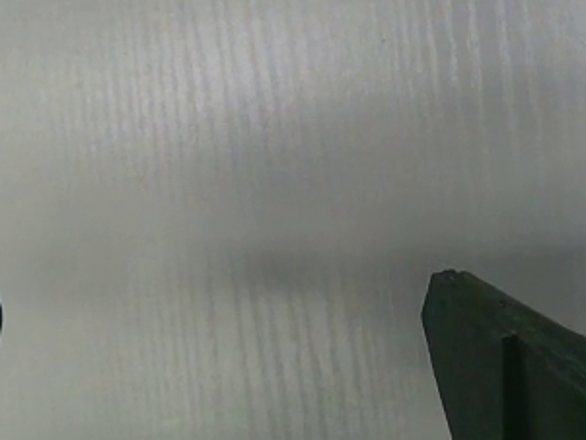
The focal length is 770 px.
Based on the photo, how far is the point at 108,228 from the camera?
0.205m

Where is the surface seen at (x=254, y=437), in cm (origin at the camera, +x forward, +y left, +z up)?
(20.1, 1.0, -5.7)

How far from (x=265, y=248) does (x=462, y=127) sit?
0.056 meters

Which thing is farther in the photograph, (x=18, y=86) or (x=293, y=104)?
(x=18, y=86)

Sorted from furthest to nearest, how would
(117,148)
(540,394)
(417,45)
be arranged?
1. (117,148)
2. (417,45)
3. (540,394)

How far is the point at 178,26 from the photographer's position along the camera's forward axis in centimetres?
19.1

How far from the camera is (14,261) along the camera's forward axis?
0.707 ft

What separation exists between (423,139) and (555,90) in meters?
0.030

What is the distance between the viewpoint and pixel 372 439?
192mm

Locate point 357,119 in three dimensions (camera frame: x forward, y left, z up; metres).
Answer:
(0.181, -0.015, 0.024)

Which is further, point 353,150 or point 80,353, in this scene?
point 80,353

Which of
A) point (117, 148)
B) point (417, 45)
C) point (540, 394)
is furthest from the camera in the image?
point (117, 148)

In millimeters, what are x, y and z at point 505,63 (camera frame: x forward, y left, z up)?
(170, -46, 35)

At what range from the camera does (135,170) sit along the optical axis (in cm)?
20.0

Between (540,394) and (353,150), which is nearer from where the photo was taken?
(540,394)

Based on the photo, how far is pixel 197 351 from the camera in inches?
7.98

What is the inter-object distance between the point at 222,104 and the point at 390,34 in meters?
0.044

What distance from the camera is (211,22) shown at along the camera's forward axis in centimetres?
18.8

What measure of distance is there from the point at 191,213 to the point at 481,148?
74 mm

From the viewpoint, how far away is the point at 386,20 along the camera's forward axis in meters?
0.176

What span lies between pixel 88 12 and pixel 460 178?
10.5 centimetres

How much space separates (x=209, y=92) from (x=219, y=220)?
3.3 centimetres

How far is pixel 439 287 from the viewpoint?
148 mm
